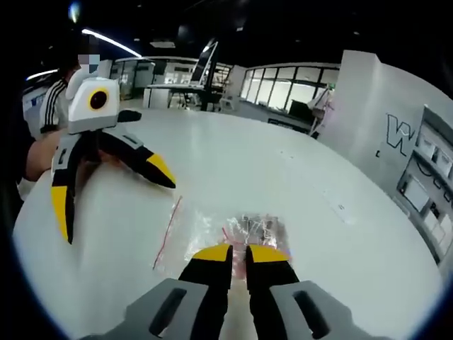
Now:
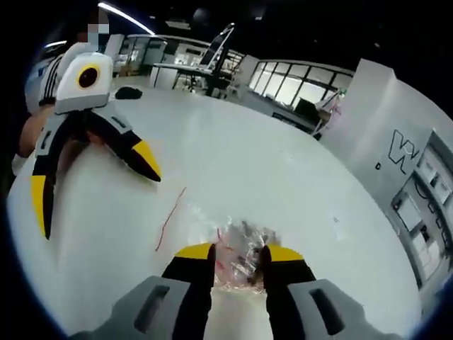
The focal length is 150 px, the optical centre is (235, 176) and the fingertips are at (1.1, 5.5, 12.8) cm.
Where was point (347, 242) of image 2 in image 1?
[355, 226]
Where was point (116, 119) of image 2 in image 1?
[127, 137]
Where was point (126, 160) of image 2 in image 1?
[141, 172]
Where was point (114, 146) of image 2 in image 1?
[128, 162]
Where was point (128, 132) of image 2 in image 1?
[140, 147]
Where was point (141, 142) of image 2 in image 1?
[154, 155]
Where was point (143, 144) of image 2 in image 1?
[156, 157]
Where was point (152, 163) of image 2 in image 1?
[167, 173]
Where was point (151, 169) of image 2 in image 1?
[166, 178]
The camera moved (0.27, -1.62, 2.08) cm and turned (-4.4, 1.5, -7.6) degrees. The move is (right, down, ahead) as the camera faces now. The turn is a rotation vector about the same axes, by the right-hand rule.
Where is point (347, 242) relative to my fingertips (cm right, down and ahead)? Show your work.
Same point in image 1: (355, 226)
Lens distortion: too large to triangulate
Depth by eye ~ 21.3 cm
Right of the camera ~ 22.1 cm
Down from the camera ~ 13.0 cm
From the fingertips = (right, down, depth) - fingertips = (22.1, 13.0, 21.3) - (1.1, 5.5, 12.8) = (21.0, 7.5, 8.5) cm
Between the fingers? no
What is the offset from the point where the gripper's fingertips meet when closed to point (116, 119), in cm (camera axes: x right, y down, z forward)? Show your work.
Same point in image 1: (127, 137)
Lens distortion: too large to triangulate
Depth by eye ~ 13.7 cm
Right of the camera ~ -15.4 cm
Down from the camera ~ -7.4 cm
From the fingertips = (right, down, depth) - fingertips = (-15.4, -7.4, 13.7) - (1.1, 5.5, 12.8) = (-16.5, -12.9, 0.9) cm
Between the fingers? no
